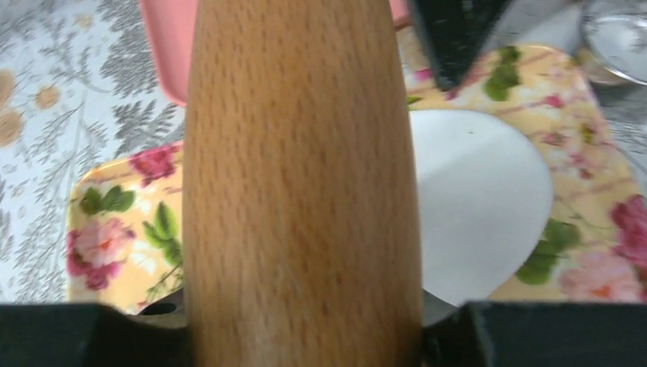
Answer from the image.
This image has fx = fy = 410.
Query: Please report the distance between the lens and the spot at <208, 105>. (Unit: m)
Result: 0.063 meters.
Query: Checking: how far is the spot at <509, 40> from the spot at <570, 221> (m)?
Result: 0.107 meters.
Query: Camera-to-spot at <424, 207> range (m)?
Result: 0.215 meters.
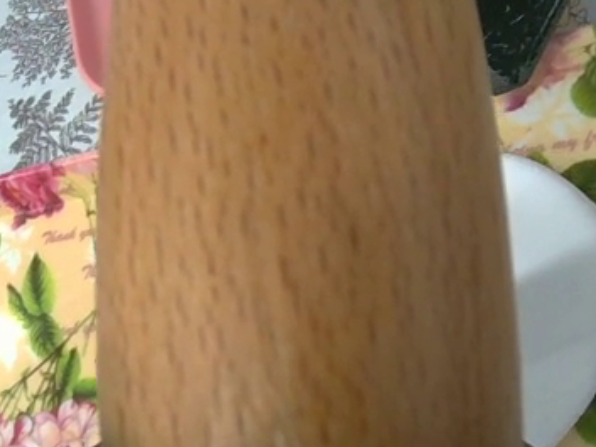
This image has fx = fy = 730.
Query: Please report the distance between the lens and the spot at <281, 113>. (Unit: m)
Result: 0.061 meters.
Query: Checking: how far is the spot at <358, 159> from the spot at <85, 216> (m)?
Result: 0.233 meters.
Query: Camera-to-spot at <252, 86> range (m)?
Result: 0.062 meters.
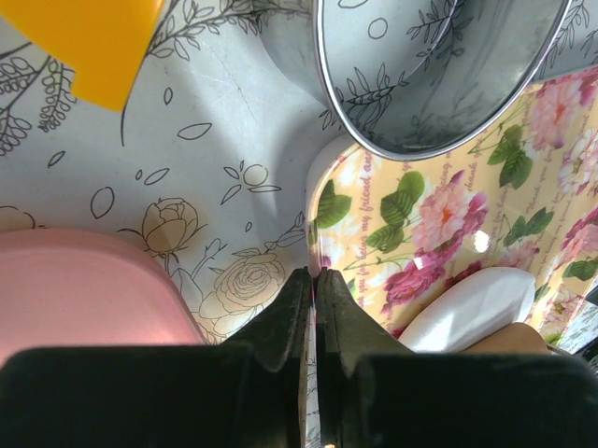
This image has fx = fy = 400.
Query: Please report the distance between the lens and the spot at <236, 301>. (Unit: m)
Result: 0.150 meters.
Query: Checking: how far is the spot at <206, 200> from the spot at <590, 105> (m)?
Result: 0.176 meters.
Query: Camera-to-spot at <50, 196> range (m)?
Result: 0.102 meters.
